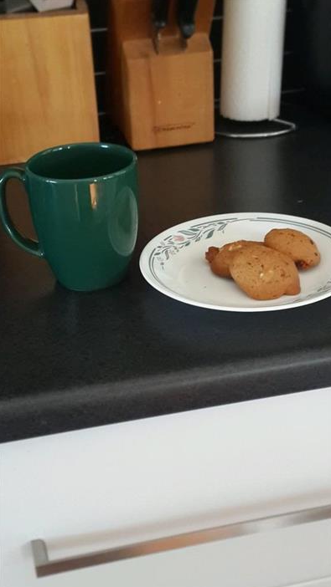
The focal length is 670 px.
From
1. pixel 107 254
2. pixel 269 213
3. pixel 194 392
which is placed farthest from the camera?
pixel 269 213

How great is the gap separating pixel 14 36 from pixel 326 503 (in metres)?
0.67

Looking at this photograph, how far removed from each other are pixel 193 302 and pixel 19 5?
561 mm

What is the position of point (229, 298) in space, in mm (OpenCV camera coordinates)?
(56, 4, 595)

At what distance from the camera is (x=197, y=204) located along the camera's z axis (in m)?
0.82

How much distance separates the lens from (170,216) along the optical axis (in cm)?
79

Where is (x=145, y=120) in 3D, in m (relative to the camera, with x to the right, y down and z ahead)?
(-0.03, -0.25, 0.97)

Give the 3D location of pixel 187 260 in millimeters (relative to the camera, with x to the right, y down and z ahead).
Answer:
(21, -32, 652)

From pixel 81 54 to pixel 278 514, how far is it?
62cm

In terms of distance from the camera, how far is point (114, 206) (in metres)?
0.59

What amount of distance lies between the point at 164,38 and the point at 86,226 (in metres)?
0.48

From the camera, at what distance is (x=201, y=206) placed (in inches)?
31.9

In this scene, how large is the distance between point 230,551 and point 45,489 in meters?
0.20

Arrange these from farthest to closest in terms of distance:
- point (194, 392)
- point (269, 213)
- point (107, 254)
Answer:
point (269, 213)
point (107, 254)
point (194, 392)

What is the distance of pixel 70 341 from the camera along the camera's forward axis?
556 mm

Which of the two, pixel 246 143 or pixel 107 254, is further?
pixel 246 143

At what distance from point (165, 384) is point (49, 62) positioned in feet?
1.80

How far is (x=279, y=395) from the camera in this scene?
0.54m

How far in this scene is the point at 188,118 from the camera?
3.22 feet

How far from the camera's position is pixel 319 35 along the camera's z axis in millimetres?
956

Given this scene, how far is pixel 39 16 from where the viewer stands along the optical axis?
2.81 feet

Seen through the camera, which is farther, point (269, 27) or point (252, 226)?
point (269, 27)

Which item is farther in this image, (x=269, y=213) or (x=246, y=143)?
(x=246, y=143)
